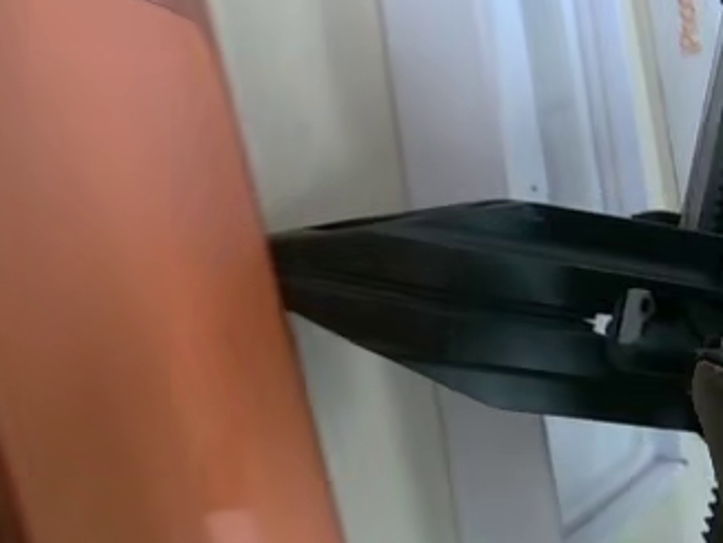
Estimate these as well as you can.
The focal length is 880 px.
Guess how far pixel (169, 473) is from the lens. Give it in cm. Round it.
9 cm
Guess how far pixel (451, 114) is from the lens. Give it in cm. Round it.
17 cm
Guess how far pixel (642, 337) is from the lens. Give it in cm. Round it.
13 cm
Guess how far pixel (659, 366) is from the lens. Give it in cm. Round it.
13 cm
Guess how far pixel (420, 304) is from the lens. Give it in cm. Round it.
12 cm
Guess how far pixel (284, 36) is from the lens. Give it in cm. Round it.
15 cm
